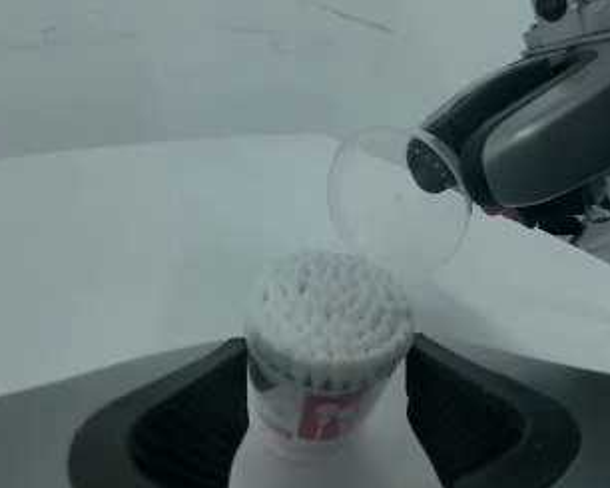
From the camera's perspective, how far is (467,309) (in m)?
0.232

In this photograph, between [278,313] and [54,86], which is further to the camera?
[54,86]

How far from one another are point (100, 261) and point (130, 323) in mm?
71

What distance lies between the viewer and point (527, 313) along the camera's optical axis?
0.231 metres

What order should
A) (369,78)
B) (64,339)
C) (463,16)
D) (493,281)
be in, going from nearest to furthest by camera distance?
1. (64,339)
2. (493,281)
3. (369,78)
4. (463,16)

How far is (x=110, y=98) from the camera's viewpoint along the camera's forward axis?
508 mm

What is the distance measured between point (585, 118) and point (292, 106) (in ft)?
2.624

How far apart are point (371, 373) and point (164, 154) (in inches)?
16.93

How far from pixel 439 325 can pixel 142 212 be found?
0.936 feet

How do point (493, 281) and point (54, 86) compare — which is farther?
point (54, 86)

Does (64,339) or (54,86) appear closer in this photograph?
(64,339)

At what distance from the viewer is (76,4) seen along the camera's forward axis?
0.371 meters

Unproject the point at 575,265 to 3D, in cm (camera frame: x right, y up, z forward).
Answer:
(33.1, -4.0, 29.6)

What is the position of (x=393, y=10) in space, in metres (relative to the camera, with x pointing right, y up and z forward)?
(0.283, 0.748, 0.765)

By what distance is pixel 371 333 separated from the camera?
8.0 centimetres

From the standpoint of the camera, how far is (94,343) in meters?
0.161

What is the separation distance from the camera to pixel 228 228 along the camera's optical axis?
0.286m

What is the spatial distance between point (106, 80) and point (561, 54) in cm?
68.9

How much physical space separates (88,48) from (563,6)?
689 millimetres

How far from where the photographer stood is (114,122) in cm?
53.9

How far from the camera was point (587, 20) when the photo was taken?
8.2 cm

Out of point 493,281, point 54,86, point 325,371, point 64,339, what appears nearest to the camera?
point 325,371

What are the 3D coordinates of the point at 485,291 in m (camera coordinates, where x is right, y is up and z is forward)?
(0.163, -0.048, 0.251)
